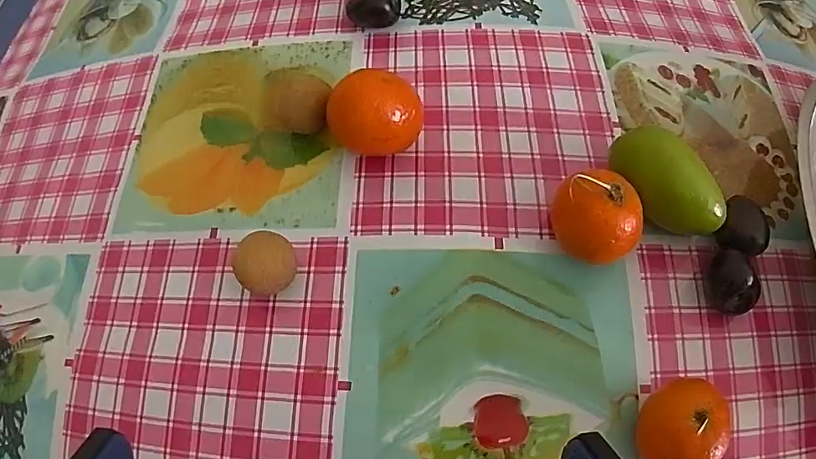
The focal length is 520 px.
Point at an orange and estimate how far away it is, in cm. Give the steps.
Pixel: (372, 105)
Edge pixels: (326, 111), (422, 111)
Size in pixels = 422 − 326 = 96 px
Actual size ≈ 4.0 cm
Distance = focal length × actual size / size in pixels = 520 × 4.0 / 96 = 21.7 cm
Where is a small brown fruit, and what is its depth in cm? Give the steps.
Pixel: (265, 256)
Edge pixels: (241, 286), (287, 240)
Size in pixels = √((287 − 241)² + (286 − 240)²) = 65 px
Actual size ≈ 2.5 cm
Distance = focal length × actual size / size in pixels = 520 × 2.5 / 65 = 20.0 cm
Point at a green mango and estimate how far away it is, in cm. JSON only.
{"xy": [674, 185], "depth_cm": 17.0}
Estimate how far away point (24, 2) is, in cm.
35.6
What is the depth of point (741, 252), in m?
0.164
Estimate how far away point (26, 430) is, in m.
0.206
